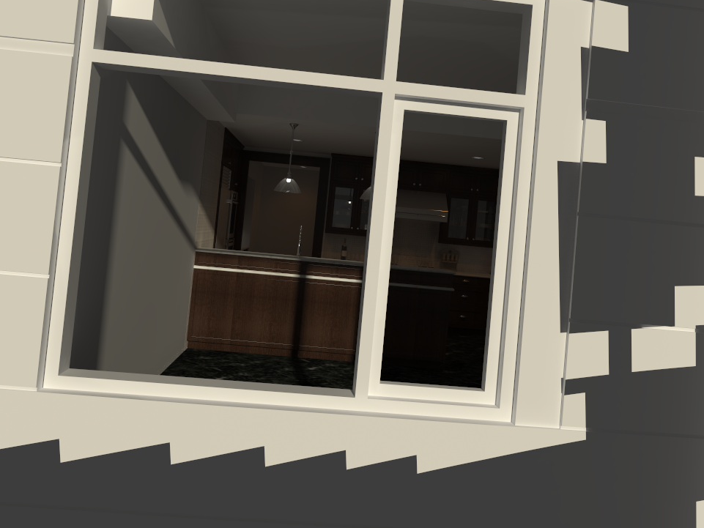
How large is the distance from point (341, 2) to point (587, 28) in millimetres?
1722

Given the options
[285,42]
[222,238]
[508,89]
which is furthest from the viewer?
[222,238]

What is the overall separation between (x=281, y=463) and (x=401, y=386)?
2.29 ft

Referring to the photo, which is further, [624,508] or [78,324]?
[78,324]

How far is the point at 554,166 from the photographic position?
3252 mm

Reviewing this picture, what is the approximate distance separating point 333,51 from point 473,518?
386 cm

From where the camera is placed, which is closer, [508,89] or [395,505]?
[395,505]

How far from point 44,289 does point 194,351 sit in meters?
4.06

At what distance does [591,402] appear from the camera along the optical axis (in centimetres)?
333

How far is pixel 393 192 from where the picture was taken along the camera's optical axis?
3312 mm

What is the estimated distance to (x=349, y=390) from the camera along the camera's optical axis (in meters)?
3.43

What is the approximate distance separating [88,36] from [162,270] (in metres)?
2.76

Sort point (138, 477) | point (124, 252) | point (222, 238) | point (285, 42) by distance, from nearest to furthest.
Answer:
point (138, 477) < point (124, 252) < point (285, 42) < point (222, 238)

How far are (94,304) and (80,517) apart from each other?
1230 millimetres

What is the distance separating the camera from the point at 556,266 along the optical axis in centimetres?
329

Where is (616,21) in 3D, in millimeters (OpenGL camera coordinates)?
(1350, 1234, -3206)

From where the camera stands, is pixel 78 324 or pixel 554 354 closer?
pixel 554 354

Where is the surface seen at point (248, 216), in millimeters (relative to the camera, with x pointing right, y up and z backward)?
(-1967, 909, -12263)

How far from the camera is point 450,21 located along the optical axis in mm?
4428

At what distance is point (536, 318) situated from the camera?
130 inches

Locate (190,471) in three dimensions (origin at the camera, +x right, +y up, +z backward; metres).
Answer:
(-0.77, -0.98, -3.18)

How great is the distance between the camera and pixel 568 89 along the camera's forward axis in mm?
3232

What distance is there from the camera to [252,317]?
7106mm
